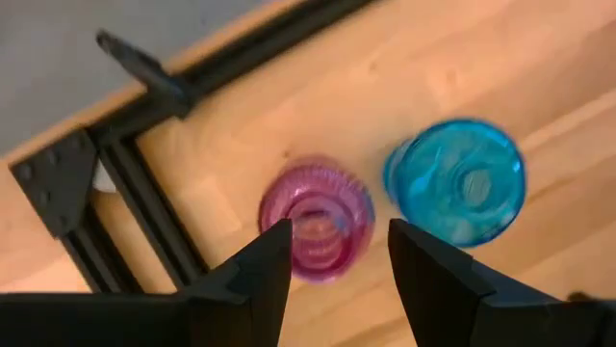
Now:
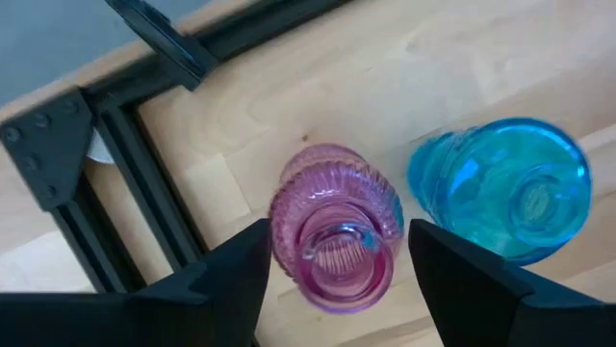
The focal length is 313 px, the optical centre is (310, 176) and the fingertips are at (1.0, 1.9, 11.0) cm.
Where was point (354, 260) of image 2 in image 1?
[328, 244]
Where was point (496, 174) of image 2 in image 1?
[443, 168]
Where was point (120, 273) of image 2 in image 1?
[125, 290]
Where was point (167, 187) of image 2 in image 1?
[166, 209]
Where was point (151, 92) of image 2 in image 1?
[147, 125]
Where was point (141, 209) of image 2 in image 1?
[143, 231]
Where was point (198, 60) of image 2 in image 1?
[186, 94]
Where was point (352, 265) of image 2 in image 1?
[326, 247]
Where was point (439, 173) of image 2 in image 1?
[398, 171]
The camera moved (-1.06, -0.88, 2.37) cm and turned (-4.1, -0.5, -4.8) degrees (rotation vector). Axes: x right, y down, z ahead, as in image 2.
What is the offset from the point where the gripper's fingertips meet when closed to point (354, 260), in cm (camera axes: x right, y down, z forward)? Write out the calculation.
Match in image 1: (328, 244)
Lens distortion: small
With the camera's turn undone = (328, 244) rotated by (4.1, 0.5, 4.8) degrees = (326, 222)
Parallax in y = 222 - 260 = -38 px
Pixels from centre = 222 - 176 = 46 px
Depth = (focal length * move down - pixels from centre * move ahead) / parallax = (313 * (-0.88) - 46 * 2.37) / (-38) = (-275.44 - 109.02) / (-38) = -384.46 / (-38) = 10.1 cm
Right of the camera = (x - centre x) * depth / focal length = (354 - 310) * 10.1 / 313 = 1.4 cm
Down from the camera = (y - centre y) * depth / focal length = (260 - 176) * 10.1 / 313 = 2.7 cm
Offset = (right, down, depth) - fingertips = (1.4, 2.7, 10.1) - (1.0, 1.9, 11.0) = (0.4, 0.8, -0.9) cm
Would the fingertips close on that exact spot? yes
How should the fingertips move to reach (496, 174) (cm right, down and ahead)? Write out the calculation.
Match in image 1: (443, 168)
Lens distortion: small
With the camera's turn undone = (443, 168) rotated by (4.1, 0.5, 4.8) degrees = (448, 157)
Parallax in x = 448 - 496 = -48 px
Pixels from centre = 448 - 310 = 138 px
Depth = (focal length * move right - pixels from centre * move ahead) / parallax = (313 * (-1.06) - 138 * 2.37) / (-48) = (-331.78 - 327.06) / (-48) = -658.84 / (-48) = 13.7 cm
Right of the camera = (x - centre x) * depth / focal length = (496 - 310) * 13.7 / 313 = 8.1 cm
Down from the camera = (y - centre y) * depth / focal length = (174 - 176) * 13.7 / 313 = -0.1 cm
Offset = (right, down, depth) - fingertips = (8.1, -0.1, 13.7) - (1.0, 1.9, 11.0) = (7.1, -2.0, 2.7) cm
Would the fingertips close on that exact spot? no
